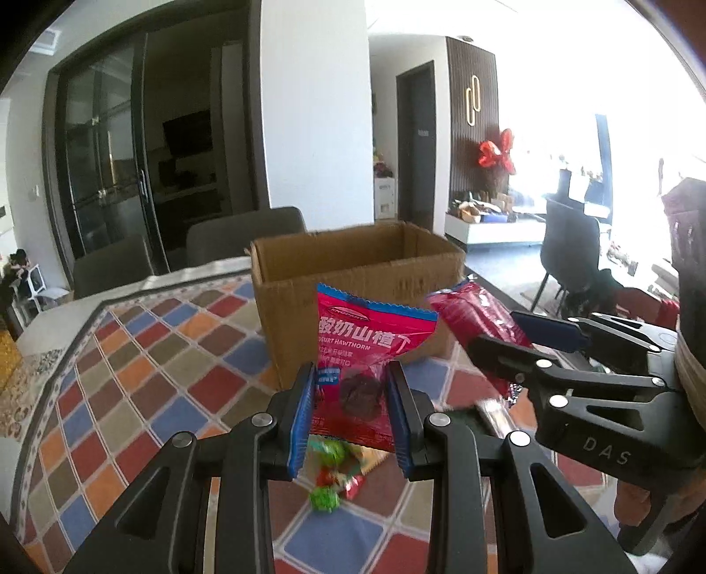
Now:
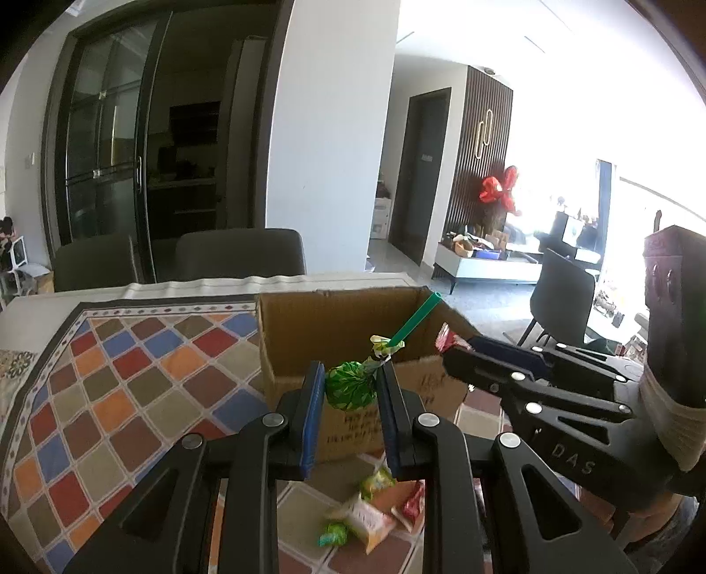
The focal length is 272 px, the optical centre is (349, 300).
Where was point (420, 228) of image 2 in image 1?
[427, 202]
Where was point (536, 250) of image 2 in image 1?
[544, 210]
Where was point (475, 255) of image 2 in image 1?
[482, 220]
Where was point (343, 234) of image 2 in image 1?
[348, 212]
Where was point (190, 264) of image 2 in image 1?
[201, 251]
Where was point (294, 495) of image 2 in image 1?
hidden
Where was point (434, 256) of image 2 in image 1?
[443, 226]
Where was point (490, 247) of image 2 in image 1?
[497, 210]
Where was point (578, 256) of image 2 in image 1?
[587, 211]
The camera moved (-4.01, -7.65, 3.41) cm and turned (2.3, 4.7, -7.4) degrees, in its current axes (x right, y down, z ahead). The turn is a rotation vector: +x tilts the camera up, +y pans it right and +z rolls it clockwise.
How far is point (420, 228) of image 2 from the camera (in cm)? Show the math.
Match in image 1: (427, 202)
Lens distortion: too large to triangulate
Depth ≈ 312.9 cm
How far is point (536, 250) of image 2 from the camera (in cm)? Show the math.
Match in image 1: (544, 210)
Lens distortion: too large to triangulate
Depth ≈ 301.8 cm
